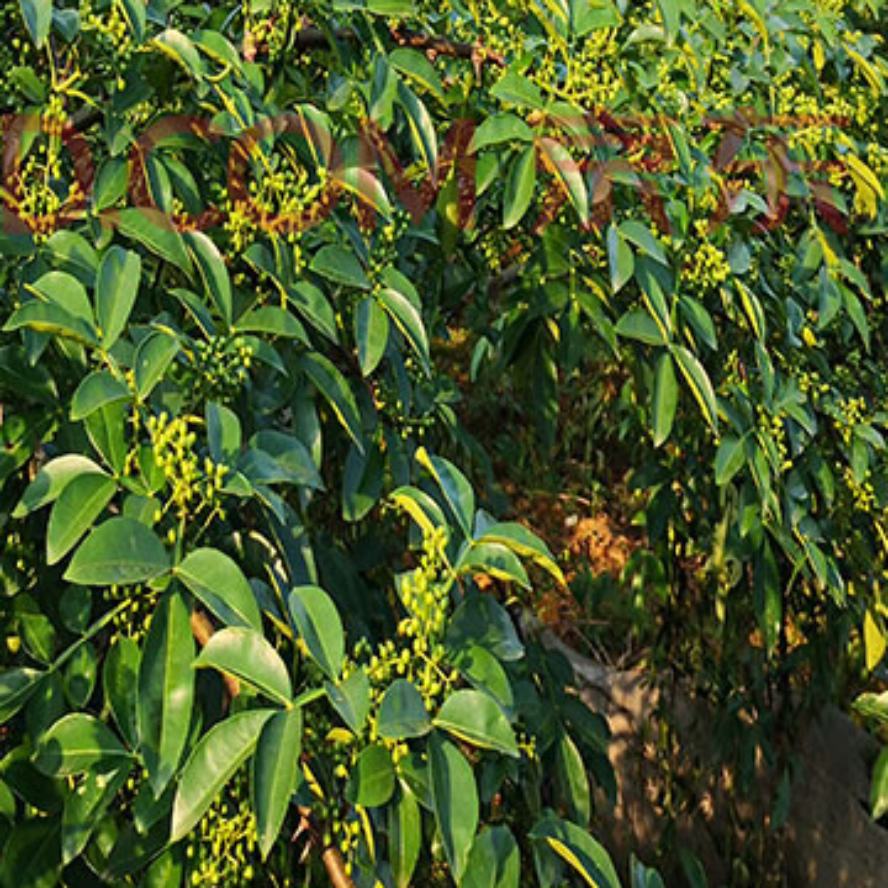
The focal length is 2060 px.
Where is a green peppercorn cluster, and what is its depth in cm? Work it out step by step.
Position in the image: (420, 625)
Endpoints: (410, 682), (437, 529)
Apparent span = sqrt((437 - 410)**2 + (682 - 529)**2) = 155 px
Physical span ~ 5.6 cm
Depth = focal length * physical span / apparent span = 2060 * 5.6 / 155 = 74.4 cm
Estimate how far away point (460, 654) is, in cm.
76.5
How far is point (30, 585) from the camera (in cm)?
83.4
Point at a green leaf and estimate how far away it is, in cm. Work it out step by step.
Position in the image: (166, 691)
Endpoints: (156, 793), (176, 593)
Apparent span = sqrt((176 - 156)**2 + (793 - 593)**2) = 201 px
Physical span ~ 6.9 cm
Depth = focal length * physical span / apparent span = 2060 * 6.9 / 201 = 70.7 cm
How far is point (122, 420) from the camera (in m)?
0.76
